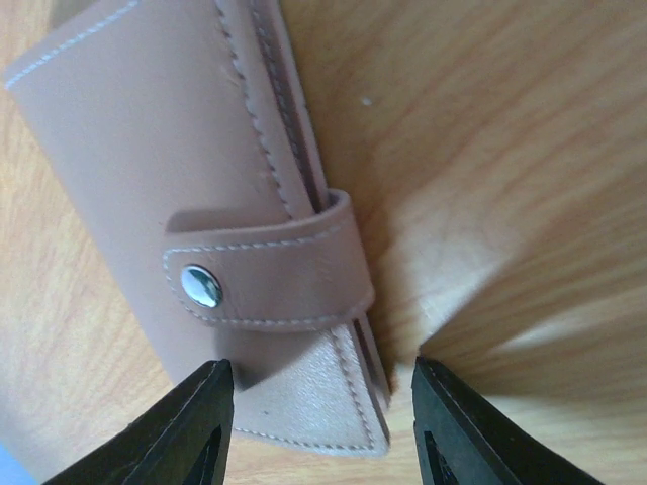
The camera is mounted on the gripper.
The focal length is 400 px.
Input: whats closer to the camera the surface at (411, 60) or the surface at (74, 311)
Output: surface at (411, 60)
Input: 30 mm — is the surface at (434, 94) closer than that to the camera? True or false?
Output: False
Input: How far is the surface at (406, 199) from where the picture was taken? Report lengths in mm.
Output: 75
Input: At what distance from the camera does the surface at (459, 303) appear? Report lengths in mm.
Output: 80
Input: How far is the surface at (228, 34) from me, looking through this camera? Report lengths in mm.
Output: 63
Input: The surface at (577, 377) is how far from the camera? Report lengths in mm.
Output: 75
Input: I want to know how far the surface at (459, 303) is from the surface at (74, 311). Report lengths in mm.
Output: 188
